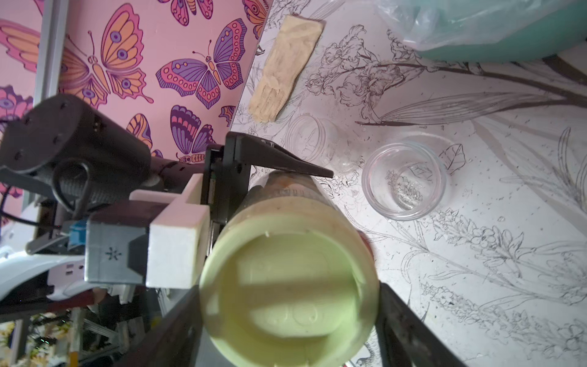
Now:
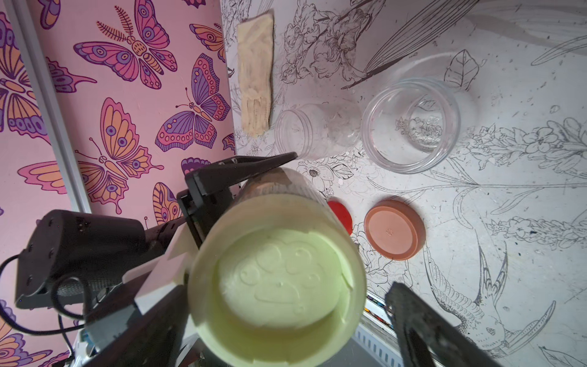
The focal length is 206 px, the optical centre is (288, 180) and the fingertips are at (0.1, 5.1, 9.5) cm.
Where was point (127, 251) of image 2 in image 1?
[128, 172]
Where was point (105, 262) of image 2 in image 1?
[101, 172]
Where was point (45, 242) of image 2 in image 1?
[52, 124]
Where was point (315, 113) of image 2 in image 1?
[330, 131]
